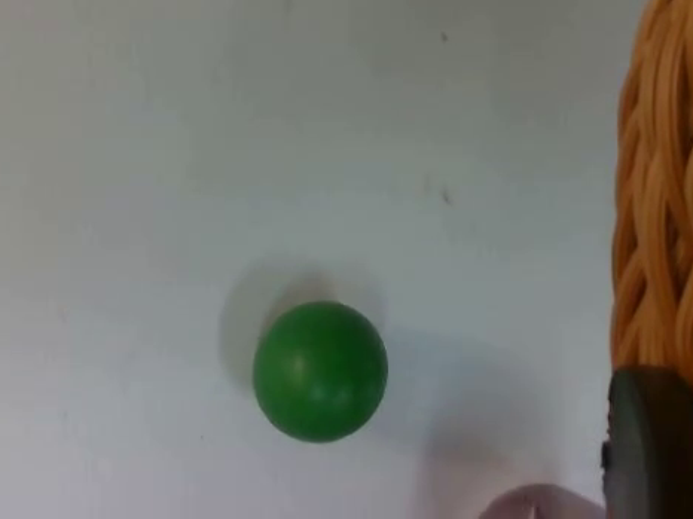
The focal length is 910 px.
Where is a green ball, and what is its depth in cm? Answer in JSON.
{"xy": [321, 354], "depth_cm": 27.6}
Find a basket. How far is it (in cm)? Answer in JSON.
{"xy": [692, 311], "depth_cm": 12.0}
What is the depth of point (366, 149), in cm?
31.9
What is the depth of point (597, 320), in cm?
38.5
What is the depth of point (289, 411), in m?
0.275
